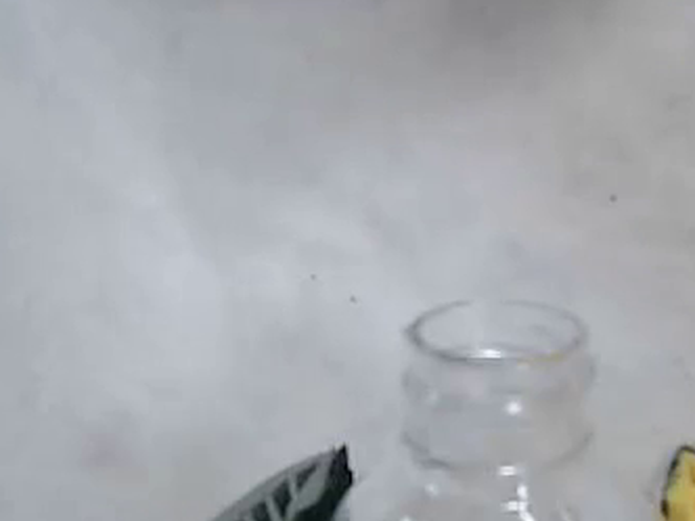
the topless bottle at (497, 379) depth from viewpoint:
0.142m
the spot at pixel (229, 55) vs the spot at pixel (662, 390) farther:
The spot at pixel (229, 55)
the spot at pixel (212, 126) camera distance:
0.173m
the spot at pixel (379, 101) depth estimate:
0.165m
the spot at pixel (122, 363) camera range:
0.173m
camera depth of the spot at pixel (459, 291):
0.157m
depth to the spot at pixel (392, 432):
0.158m
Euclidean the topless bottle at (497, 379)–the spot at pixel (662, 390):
0.028m
